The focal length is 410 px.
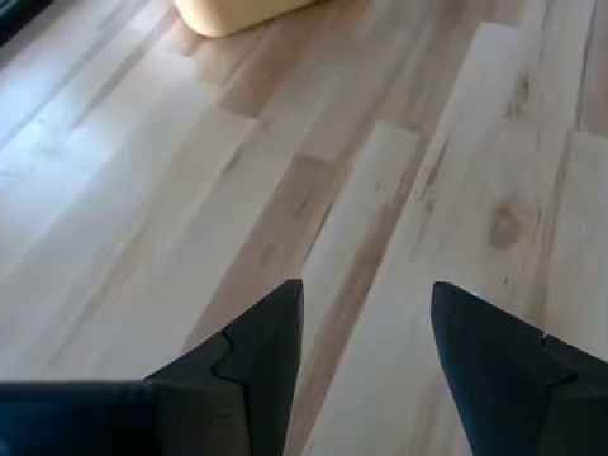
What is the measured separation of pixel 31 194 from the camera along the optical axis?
316 millimetres

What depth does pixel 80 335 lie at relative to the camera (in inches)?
10.13

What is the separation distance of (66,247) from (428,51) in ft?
1.05

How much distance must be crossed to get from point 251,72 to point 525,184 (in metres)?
0.24

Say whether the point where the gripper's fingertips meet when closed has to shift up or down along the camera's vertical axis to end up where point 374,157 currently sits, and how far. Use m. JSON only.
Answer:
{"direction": "up", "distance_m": 0.071}

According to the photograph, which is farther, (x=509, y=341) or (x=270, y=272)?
(x=270, y=272)

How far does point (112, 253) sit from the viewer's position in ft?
0.93

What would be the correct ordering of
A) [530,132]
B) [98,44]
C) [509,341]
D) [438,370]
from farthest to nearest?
[98,44], [530,132], [438,370], [509,341]

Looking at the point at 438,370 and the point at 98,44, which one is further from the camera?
the point at 98,44

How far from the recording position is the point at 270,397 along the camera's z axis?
0.07 m

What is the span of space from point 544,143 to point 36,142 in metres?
0.39

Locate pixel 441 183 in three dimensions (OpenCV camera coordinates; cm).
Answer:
(9.6, -3.1, 28.0)

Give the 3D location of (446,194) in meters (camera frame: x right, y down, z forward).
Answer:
(0.098, -0.023, 0.275)

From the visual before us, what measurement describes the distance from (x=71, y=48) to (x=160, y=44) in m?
0.08

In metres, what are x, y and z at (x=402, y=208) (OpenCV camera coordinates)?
(0.067, -0.013, 0.274)

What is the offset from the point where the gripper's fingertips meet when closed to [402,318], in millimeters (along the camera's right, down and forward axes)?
(39, 33, 129)

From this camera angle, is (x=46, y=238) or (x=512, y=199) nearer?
(x=512, y=199)

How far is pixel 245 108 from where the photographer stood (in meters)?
0.34

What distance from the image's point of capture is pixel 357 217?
0.900ft

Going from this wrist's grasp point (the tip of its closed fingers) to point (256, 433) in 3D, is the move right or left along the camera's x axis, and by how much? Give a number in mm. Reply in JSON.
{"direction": "left", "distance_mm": 27}

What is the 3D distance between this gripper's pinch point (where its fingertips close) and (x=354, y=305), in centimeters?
14.0

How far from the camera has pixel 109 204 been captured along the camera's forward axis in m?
0.30

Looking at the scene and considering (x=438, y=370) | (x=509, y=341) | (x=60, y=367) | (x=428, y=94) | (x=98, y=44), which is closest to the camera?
(x=509, y=341)

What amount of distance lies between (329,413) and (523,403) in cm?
17.4

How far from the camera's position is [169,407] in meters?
0.04

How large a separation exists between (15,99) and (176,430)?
423mm

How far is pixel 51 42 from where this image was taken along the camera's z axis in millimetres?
403
